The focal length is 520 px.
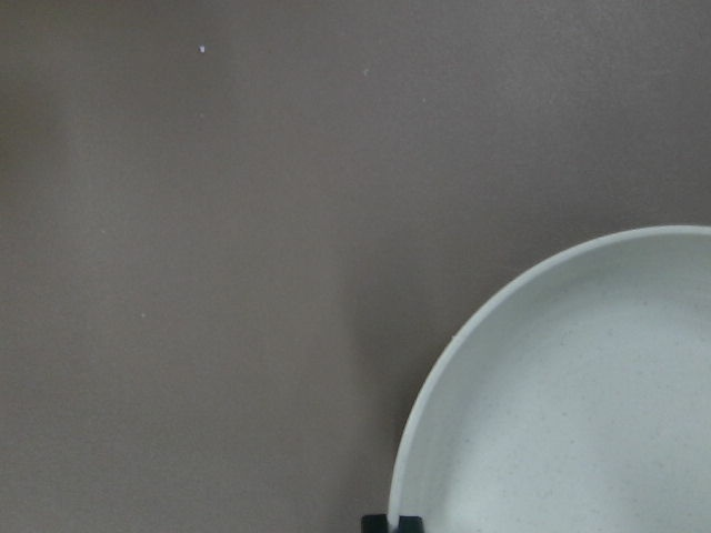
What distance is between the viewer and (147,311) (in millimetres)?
174

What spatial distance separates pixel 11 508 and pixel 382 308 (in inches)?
5.35

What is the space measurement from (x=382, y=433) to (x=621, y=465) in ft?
0.27

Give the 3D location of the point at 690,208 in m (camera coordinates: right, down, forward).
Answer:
(0.127, -0.023, 0.195)

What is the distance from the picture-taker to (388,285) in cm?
18.2

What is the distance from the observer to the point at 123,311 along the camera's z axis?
0.570ft

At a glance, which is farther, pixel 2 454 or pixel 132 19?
pixel 132 19

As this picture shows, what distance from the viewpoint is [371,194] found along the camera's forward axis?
0.609ft

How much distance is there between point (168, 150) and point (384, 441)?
4.95 inches

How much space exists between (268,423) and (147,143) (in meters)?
0.11

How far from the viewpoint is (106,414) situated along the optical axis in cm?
16.9

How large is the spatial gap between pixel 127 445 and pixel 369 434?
0.261ft

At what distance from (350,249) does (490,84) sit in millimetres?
82

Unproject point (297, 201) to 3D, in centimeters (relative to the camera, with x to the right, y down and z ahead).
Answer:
(-2.1, -2.4, 18.3)

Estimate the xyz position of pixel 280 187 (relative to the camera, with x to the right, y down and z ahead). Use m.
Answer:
(-0.027, -0.029, 0.183)

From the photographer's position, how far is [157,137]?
0.597 ft

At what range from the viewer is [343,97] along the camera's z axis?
7.45 inches

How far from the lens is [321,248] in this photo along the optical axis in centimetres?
18.2

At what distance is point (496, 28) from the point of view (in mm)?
198
